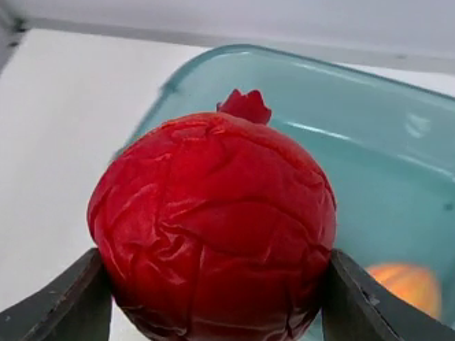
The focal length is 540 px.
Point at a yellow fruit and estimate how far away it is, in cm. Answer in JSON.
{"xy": [411, 284], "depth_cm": 41.0}
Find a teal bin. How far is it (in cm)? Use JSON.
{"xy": [432, 174], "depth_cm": 51.8}
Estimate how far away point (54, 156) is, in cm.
67.7
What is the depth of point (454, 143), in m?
0.484
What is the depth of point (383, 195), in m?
0.525
